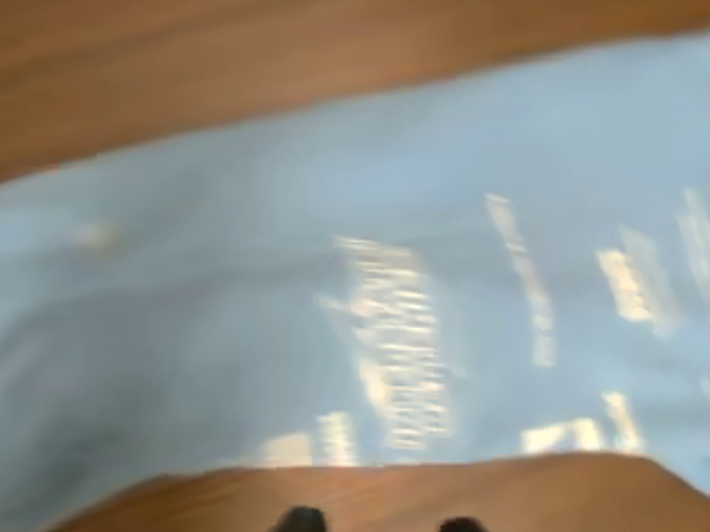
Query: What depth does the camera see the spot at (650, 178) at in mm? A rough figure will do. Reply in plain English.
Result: That's 420 mm.
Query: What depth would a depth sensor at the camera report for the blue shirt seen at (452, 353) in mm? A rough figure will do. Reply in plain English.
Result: 400 mm, roughly.
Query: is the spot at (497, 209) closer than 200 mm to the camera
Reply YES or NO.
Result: NO
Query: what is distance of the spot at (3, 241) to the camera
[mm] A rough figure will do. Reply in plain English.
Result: It's roughly 367 mm from the lens.
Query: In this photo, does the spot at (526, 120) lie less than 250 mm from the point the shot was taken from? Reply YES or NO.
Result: NO
